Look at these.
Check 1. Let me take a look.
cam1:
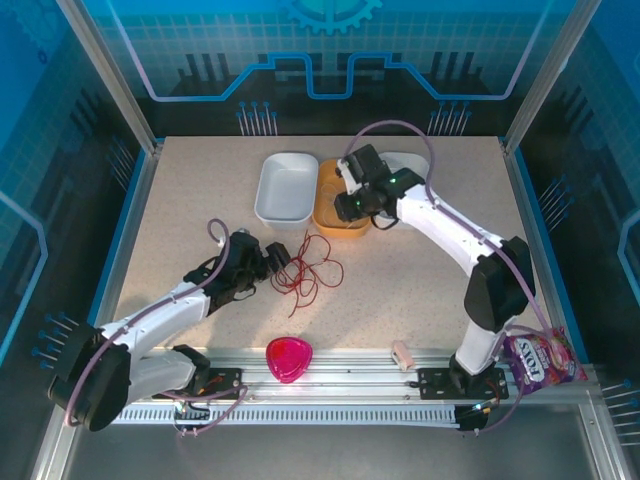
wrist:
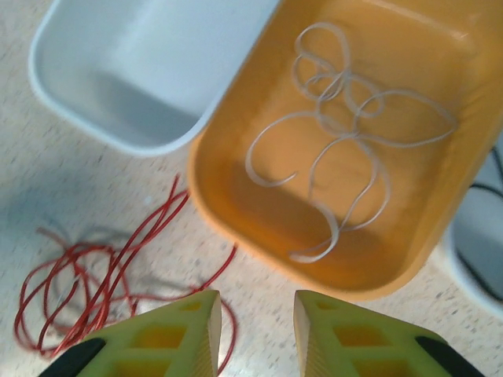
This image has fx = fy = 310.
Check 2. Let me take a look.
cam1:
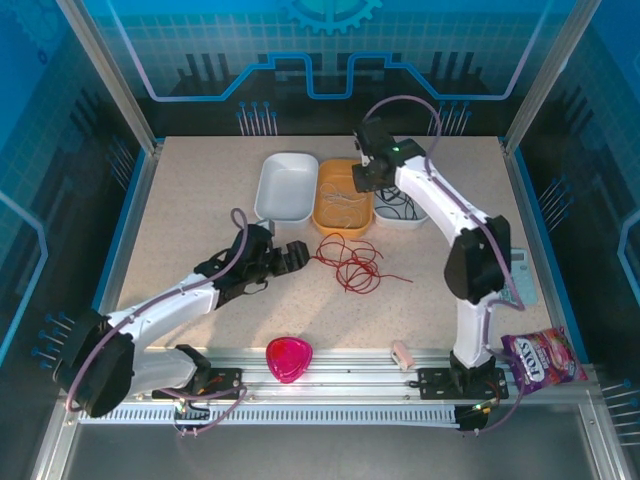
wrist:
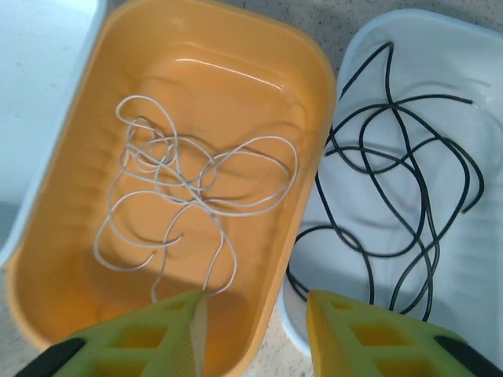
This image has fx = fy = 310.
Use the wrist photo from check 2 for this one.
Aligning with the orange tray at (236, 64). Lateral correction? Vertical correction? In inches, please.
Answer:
0.6 in left, then 2.2 in up
